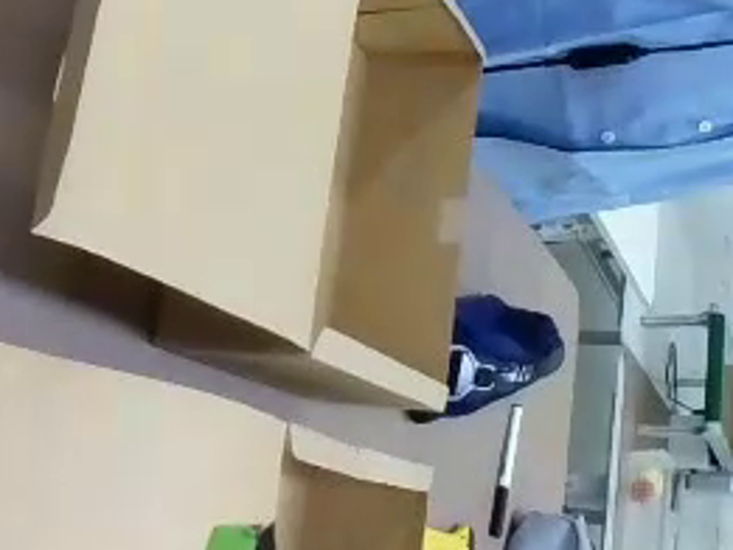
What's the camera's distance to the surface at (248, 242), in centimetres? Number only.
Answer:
40.1
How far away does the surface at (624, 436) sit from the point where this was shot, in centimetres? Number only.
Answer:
209.8
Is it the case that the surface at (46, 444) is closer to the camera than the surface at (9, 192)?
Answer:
yes
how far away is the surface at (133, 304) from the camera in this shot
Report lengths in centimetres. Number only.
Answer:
47.4
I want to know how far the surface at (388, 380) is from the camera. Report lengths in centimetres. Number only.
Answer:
52.3
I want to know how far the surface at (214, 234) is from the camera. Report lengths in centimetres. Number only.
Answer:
37.8
